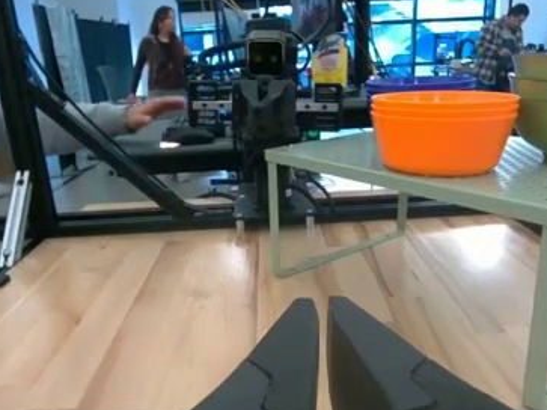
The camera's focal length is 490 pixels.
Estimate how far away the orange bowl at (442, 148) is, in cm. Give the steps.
True size ~ 10.1 cm
Edge pixels: (377, 143), (505, 145)
Size in the image = sqrt((505 - 377)**2 + (145 - 143)**2) = 128 px
Depth = focal length * true size / size in the image = 490 * 10.1 / 128 = 38.7 cm
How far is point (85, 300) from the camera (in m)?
0.544
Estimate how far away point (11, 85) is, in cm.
67.2
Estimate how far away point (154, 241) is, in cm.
70.8
